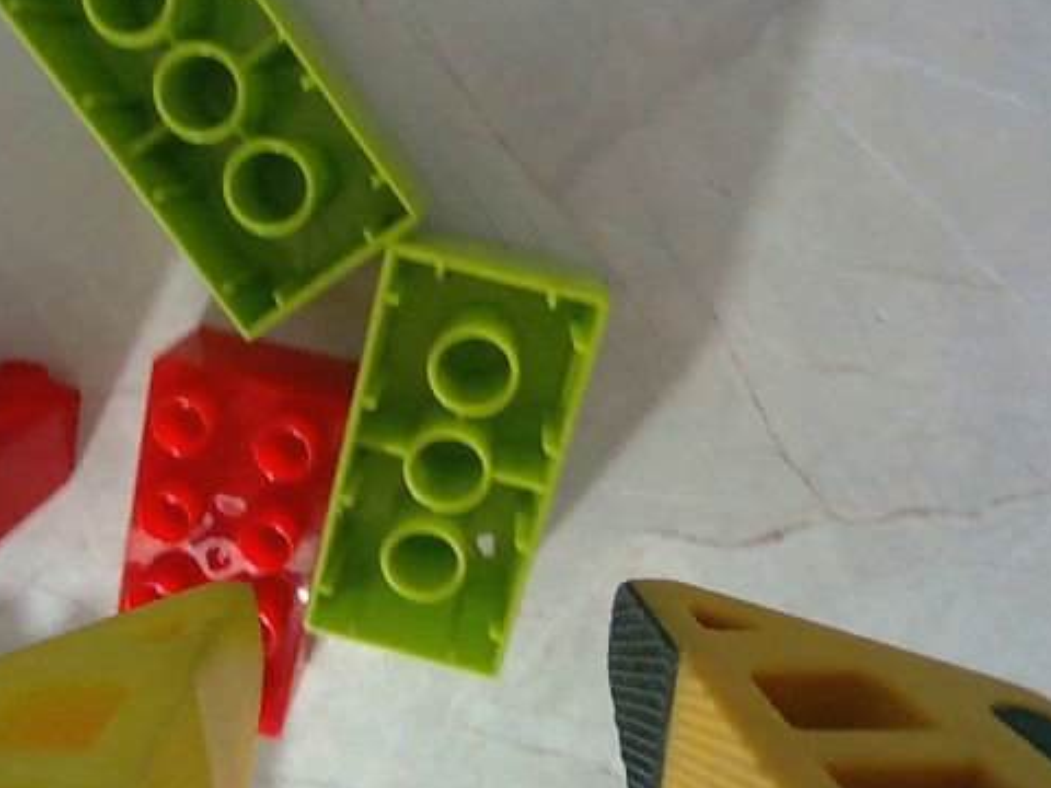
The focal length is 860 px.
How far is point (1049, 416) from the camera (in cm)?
13.8
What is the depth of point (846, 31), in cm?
12.8
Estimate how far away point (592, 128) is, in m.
0.135
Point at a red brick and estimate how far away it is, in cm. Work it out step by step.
Position in the image: (215, 489)
Endpoints: (131, 512), (319, 545)
Size in pixels = √((319 - 131)² + (545 - 512)²) = 191 px
Actual size ≈ 3.0 cm
Depth = focal length · actual size / size in pixels = 860 · 3.0 / 191 = 13.5 cm
